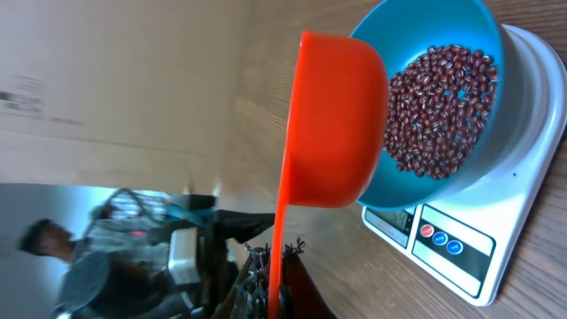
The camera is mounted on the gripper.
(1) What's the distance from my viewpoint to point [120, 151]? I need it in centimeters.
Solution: It's roughly 86 centimeters from the lens.
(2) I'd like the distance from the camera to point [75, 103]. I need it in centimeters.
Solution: That's 77 centimeters.
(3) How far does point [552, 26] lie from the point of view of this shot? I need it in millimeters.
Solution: It's about 215 millimeters away.
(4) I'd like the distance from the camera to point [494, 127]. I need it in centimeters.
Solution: Roughly 15 centimeters from the viewpoint.
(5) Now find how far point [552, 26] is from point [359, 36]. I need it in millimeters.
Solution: I'd say 141 millimeters.
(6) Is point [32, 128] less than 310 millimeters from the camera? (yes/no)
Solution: no
